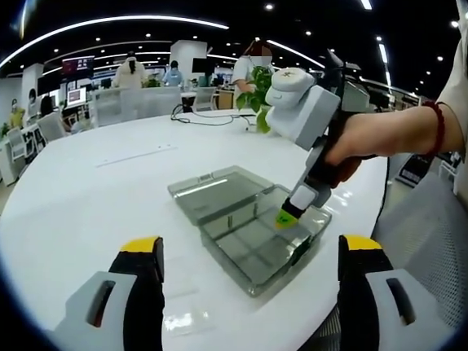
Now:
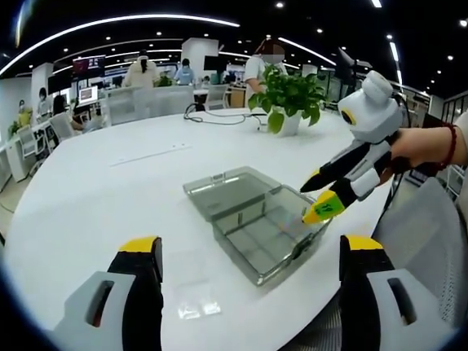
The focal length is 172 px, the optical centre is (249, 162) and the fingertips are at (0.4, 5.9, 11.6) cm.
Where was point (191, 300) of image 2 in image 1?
[180, 313]
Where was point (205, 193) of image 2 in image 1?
[191, 195]
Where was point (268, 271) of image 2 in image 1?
[264, 280]
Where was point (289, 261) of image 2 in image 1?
[286, 267]
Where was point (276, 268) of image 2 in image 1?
[273, 276]
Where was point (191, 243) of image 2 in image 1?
[177, 250]
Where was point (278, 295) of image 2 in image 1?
[275, 305]
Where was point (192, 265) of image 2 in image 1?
[179, 274]
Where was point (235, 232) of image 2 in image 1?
[225, 237]
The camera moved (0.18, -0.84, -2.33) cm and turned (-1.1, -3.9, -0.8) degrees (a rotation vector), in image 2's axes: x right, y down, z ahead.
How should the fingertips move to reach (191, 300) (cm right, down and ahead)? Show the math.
Same point in image 1: (180, 313)
Lens distortion: too large to triangulate
Depth ≈ 15.2 cm
Right of the camera ≈ -7.1 cm
Down from the camera ≈ 17.0 cm
Offset = (right, down, depth) − fingertips = (-7.1, 17.0, 15.2) − (0.4, 5.9, 11.6) = (-7.5, 11.1, 3.6) cm
Would the fingertips close on that exact spot? no
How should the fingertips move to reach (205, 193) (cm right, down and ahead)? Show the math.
Same point in image 1: (191, 195)
Lens distortion: small
Corrected for the turn = (191, 195) rotated by (1.1, 3.9, 0.8) degrees = (204, 190)
Shift in y = 190 − 193 = -3 px, too small to triangulate
Depth ≈ 31.4 cm
Right of the camera ≈ -8.4 cm
Down from the camera ≈ 5.8 cm
Offset = (right, down, depth) − fingertips = (-8.4, 5.8, 31.4) − (0.4, 5.9, 11.6) = (-8.8, -0.1, 19.8) cm
Would the fingertips close on that exact spot? no
